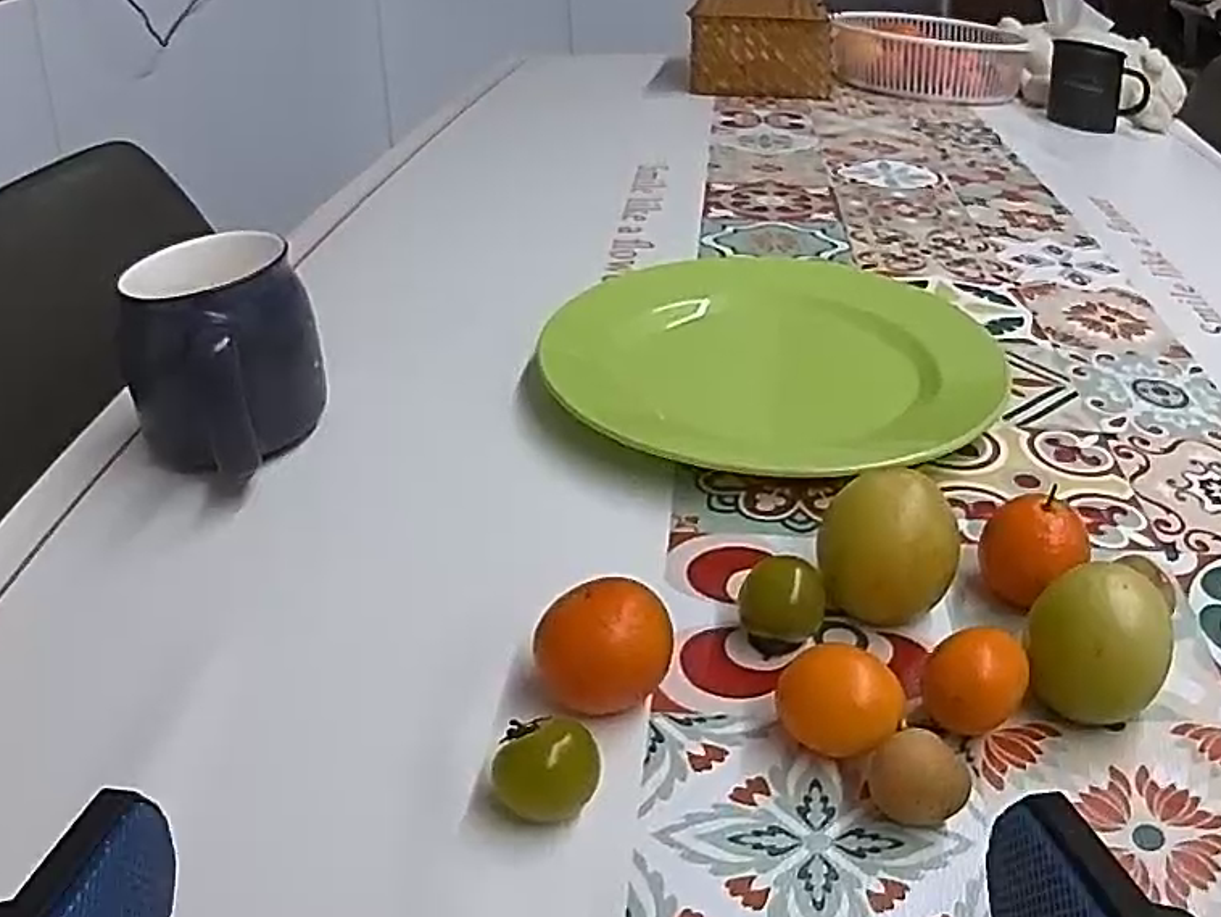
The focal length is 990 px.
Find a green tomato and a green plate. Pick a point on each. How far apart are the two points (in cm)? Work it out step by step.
Green tomato: pixel (551, 764), depth: about 25.6 cm
Green plate: pixel (720, 365), depth: about 46.9 cm
Offset in the image plane: about 15.7 cm
Depth offset = 46.9 - 25.6 = 21.3 cm
Straight-line distance = sqrt(offset in the image plane^2 + depth offset^2) = sqrt(15.7^2 + 21.3^2) = 26.5 cm
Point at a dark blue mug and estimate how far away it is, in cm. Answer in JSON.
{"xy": [219, 350], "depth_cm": 36.7}
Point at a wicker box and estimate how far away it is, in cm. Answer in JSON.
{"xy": [756, 44], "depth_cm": 98.7}
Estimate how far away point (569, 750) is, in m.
0.259
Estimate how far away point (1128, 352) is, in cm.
48.8
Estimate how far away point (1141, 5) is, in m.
1.951
